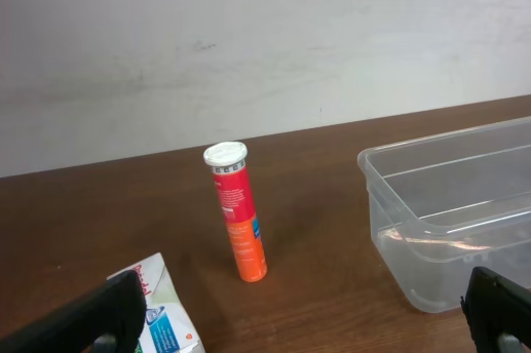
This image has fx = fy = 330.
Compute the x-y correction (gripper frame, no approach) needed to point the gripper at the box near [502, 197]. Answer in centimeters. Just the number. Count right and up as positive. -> 23.1, -13.1
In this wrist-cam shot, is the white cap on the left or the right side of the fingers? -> left
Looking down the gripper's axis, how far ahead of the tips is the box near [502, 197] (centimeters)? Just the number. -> 26.9
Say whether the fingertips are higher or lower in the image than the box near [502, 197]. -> lower
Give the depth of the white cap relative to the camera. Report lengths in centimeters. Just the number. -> 26.6
